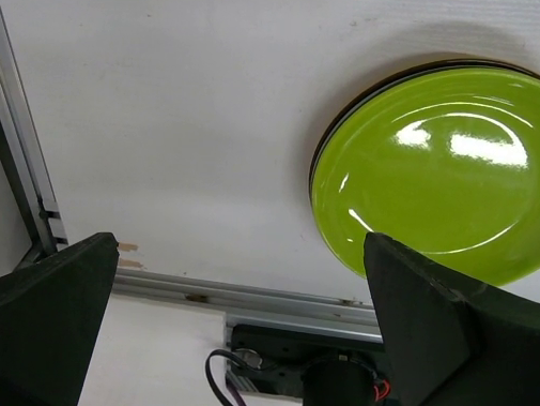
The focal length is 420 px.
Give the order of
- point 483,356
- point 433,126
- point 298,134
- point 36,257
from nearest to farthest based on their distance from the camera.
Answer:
point 483,356 → point 433,126 → point 298,134 → point 36,257

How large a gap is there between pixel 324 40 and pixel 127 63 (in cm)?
11.4

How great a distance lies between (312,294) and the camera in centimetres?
33.8

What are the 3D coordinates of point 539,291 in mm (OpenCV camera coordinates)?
(195, 64, 310)

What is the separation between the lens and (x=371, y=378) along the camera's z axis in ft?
1.237

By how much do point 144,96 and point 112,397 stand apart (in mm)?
376

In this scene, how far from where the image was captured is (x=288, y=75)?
0.234m

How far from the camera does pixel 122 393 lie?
0.461 m

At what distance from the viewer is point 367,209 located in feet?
0.876

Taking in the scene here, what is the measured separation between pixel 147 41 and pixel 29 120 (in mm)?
122

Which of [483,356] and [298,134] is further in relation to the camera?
[298,134]

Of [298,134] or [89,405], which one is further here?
[89,405]

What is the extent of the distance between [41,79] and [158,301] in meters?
0.202

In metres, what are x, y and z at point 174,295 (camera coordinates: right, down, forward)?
(-0.082, 0.079, 0.360)

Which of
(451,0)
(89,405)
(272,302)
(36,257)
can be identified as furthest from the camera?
(89,405)

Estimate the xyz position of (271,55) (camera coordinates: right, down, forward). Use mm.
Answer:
(0, -81, 228)

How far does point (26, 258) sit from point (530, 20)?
0.440 m

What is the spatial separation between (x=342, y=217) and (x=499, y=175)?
9.3cm

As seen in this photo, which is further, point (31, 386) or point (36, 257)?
point (36, 257)

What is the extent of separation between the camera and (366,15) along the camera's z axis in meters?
0.211

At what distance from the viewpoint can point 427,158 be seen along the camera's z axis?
0.807ft

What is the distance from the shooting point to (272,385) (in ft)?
1.365

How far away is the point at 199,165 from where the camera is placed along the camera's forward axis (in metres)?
0.276
